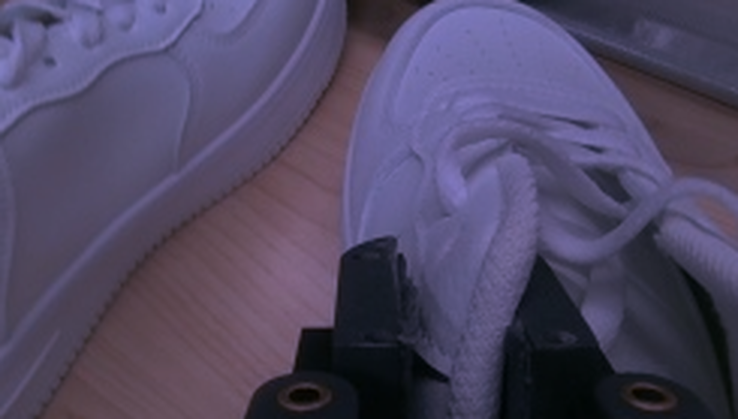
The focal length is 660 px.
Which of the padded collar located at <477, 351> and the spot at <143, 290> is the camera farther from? The spot at <143, 290> sits farther back.
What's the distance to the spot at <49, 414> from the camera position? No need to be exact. It's about 0.23m away.
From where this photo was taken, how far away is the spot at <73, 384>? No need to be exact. Looks like 0.24m.
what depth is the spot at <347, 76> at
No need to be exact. Its depth is about 0.30m.
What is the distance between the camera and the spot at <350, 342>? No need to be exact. Looks like 0.08m.
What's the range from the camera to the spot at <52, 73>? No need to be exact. Its depth is about 0.21m.
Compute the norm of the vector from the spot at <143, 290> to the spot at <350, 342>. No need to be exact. I get 0.20m.
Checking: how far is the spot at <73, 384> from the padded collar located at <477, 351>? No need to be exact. Approximately 0.20m.
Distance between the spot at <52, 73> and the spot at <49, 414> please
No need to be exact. approx 0.12m
